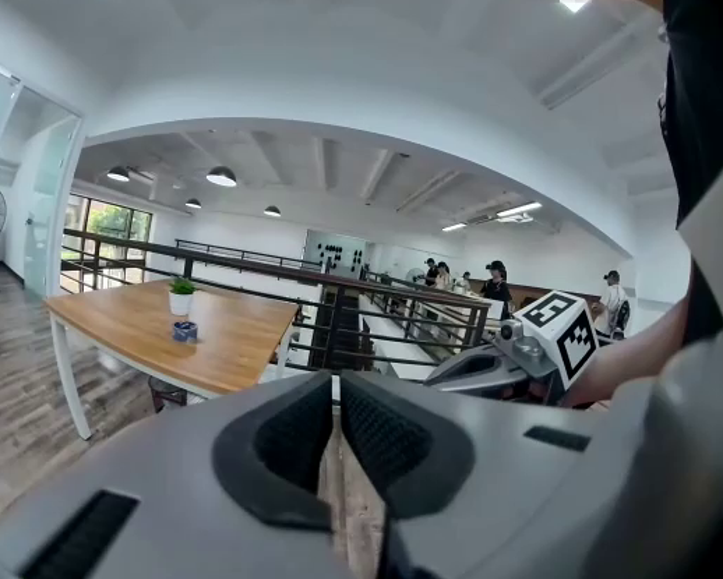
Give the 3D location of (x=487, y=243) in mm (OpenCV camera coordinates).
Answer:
(3889, -1331, 5986)

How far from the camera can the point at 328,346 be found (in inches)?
63.86

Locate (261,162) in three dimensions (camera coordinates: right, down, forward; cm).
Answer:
(-258.9, -336.7, 459.0)

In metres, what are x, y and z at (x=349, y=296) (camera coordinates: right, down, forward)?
(-0.394, 0.240, 7.123)

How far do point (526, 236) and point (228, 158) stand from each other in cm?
826.3

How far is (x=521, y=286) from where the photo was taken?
4873mm

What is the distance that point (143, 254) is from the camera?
459.4cm

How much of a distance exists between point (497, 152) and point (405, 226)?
17.057 ft

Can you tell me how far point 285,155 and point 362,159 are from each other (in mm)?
1946

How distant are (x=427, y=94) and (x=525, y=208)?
11.491ft

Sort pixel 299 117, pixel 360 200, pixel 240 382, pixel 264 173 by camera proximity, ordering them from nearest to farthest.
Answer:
pixel 240 382, pixel 299 117, pixel 264 173, pixel 360 200

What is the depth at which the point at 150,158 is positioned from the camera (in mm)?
3087

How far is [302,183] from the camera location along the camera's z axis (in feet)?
19.398

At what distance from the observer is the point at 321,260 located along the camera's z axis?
660.6 centimetres

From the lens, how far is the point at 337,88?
1285 mm

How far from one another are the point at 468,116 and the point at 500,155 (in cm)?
46.1

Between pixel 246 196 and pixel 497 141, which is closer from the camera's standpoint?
pixel 497 141

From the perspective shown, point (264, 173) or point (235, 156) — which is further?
point (264, 173)

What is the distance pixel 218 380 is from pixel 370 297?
229.90 inches

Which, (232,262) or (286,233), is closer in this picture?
(232,262)

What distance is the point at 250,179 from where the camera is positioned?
5.512 metres

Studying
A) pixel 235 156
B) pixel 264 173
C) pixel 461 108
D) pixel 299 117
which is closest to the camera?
pixel 299 117

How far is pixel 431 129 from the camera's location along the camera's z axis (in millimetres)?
1449
